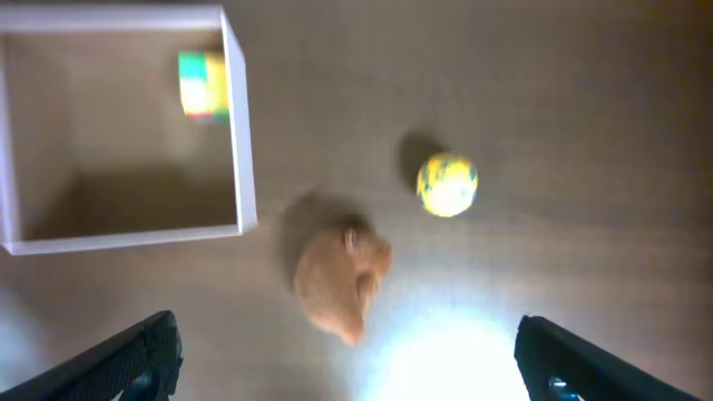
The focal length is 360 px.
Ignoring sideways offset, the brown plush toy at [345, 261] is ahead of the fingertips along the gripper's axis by 23.1 cm.
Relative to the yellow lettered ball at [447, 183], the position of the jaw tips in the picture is lower.
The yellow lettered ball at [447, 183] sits 30.5 cm from the gripper's fingertips.
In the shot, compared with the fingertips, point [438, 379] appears lower.
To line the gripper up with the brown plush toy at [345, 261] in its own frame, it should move 0.9 cm left and 13.5 cm down.
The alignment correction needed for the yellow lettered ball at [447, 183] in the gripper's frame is 9.6 cm right and 7.1 cm down.
